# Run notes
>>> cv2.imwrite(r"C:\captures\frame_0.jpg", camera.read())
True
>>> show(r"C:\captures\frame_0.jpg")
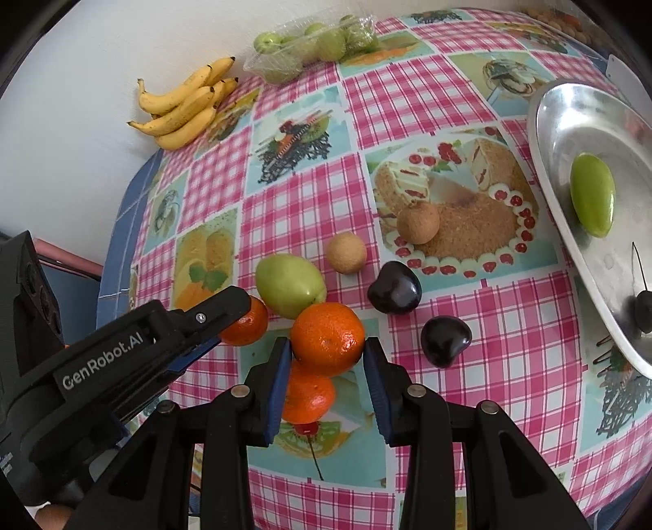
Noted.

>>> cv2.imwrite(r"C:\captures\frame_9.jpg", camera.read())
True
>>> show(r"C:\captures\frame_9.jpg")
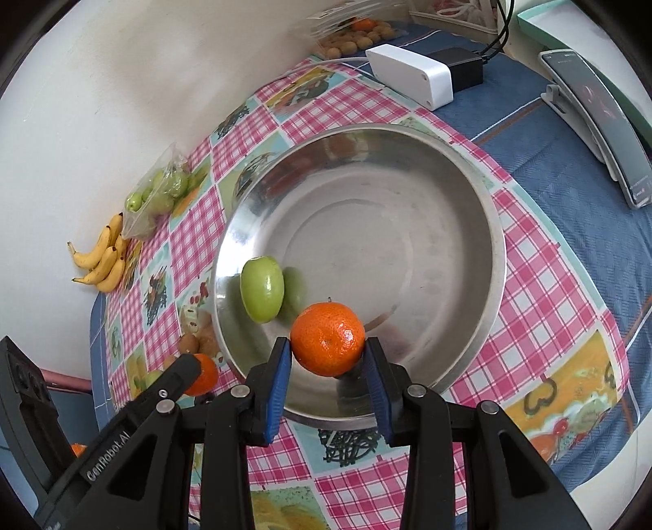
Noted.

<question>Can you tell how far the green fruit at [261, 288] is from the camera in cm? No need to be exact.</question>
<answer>From the viewpoint of this photo, the green fruit at [261, 288] is 19 cm away.</answer>
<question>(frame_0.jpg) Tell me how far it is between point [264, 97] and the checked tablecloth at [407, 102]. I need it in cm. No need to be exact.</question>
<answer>Taking depth into account, point [264, 97] and the checked tablecloth at [407, 102] are 22 cm apart.</answer>
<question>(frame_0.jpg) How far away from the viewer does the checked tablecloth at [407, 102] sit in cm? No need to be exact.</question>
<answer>The camera is separated from the checked tablecloth at [407, 102] by 17 cm.</answer>
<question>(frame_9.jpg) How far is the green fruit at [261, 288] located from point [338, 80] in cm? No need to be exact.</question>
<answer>Straight-line distance, the green fruit at [261, 288] to point [338, 80]: 30 cm.</answer>
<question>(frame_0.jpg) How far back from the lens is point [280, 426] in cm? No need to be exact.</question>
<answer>The photo places point [280, 426] at a depth of 16 cm.</answer>
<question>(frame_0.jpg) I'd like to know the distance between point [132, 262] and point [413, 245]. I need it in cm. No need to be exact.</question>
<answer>The 3D distance between point [132, 262] and point [413, 245] comes to 46 cm.</answer>
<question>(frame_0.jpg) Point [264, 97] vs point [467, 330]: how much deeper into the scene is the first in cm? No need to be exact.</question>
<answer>Point [264, 97] sits deeper in the scene than point [467, 330], by 17 cm.</answer>
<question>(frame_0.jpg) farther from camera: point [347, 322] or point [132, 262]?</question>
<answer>Given point [347, 322] and point [132, 262], the farther one from the lens is point [132, 262].</answer>
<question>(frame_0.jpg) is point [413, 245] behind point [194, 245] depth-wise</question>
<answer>no</answer>
